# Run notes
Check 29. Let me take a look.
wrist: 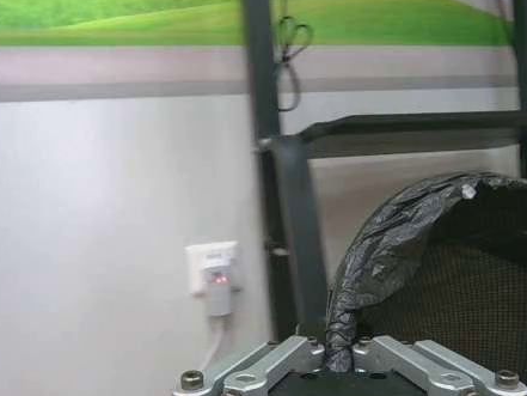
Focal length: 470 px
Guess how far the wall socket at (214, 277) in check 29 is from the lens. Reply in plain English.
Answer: Measured from the camera, the wall socket at (214, 277) in check 29 is 78.9 cm away.
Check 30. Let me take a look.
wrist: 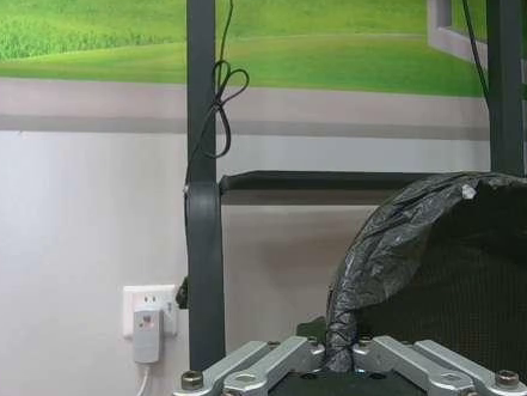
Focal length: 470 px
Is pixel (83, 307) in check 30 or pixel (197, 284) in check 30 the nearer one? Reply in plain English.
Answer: Between pixel (83, 307) in check 30 and pixel (197, 284) in check 30, the one more in the foreground is pixel (197, 284) in check 30.
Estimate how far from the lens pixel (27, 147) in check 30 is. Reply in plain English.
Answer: From the lens, pixel (27, 147) in check 30 is about 79.5 cm away.
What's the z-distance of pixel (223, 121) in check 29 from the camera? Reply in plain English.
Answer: The distance between the lens and pixel (223, 121) in check 29 is 83.7 cm.
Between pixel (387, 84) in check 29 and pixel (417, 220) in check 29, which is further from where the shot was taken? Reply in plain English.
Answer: Between pixel (417, 220) in check 29 and pixel (387, 84) in check 29, the object deeper in the scene is pixel (387, 84) in check 29.
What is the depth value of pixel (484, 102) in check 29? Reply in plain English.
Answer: Pixel (484, 102) in check 29 is at a depth of 93.8 cm.
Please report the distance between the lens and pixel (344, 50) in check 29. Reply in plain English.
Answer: Looking through the camera, pixel (344, 50) in check 29 is about 88.3 cm away.
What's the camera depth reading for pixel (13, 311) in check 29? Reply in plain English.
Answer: The depth of pixel (13, 311) in check 29 is 76.6 cm.
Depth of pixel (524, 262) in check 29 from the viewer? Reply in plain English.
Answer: Pixel (524, 262) in check 29 appears at a camera distance of 27.6 cm.
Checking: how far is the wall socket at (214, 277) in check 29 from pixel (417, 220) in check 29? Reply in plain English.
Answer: The estimated distance from pixel (417, 220) in check 29 to the wall socket at (214, 277) in check 29 is 62.0 cm.
